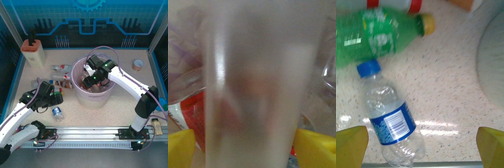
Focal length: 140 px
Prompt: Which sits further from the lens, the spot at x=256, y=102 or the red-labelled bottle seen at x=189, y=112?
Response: The red-labelled bottle seen at x=189, y=112.

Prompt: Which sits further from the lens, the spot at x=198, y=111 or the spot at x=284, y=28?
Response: The spot at x=198, y=111.

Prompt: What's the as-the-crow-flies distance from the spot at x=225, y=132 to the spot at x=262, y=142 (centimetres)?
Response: 2.7 centimetres.

